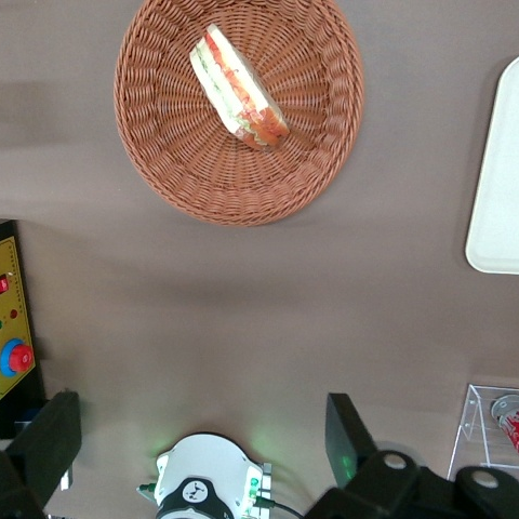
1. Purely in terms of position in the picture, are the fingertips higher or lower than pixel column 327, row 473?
In the picture, the fingertips appear higher than pixel column 327, row 473.
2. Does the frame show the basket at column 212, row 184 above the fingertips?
Yes.
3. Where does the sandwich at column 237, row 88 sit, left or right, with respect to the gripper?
Right.
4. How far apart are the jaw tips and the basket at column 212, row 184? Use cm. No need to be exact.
43 centimeters.
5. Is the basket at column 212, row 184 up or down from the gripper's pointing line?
It's up in the gripper's frame.
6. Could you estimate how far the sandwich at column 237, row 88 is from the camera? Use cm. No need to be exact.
43 centimeters.
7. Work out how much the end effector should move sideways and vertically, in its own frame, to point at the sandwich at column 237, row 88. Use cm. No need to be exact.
Right: 1 centimeter, up: 19 centimeters.
